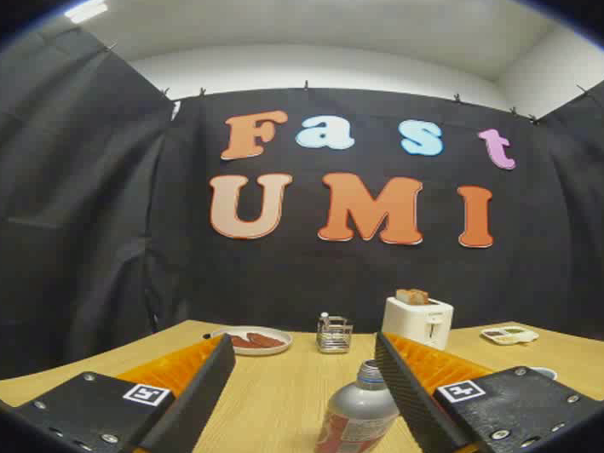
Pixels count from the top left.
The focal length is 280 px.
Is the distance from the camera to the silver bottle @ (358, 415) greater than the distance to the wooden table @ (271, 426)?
No

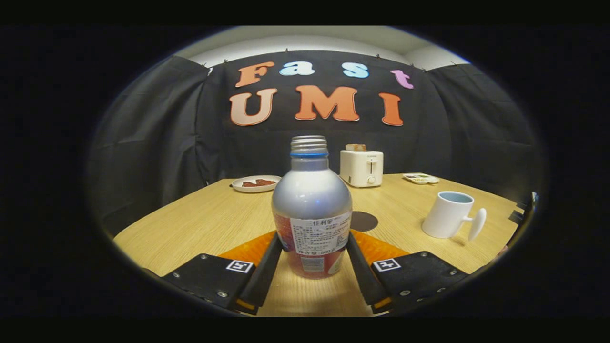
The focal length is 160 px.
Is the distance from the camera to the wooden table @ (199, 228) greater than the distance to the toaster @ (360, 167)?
No

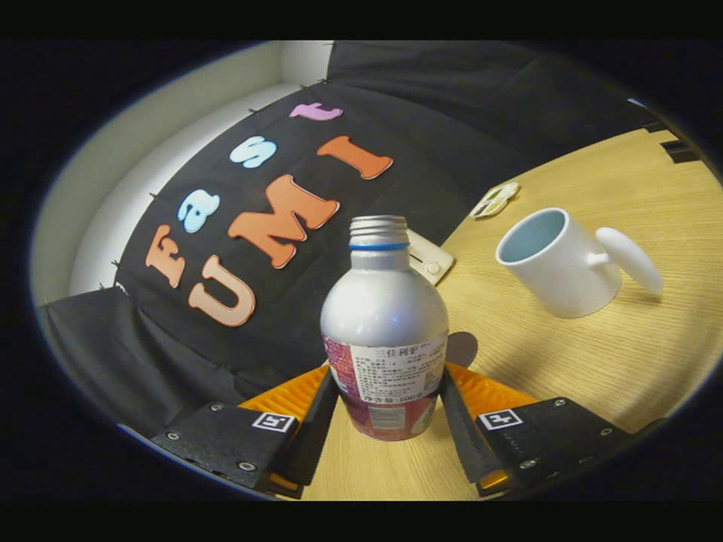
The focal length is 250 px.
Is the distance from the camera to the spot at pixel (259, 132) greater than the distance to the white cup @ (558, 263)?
Yes

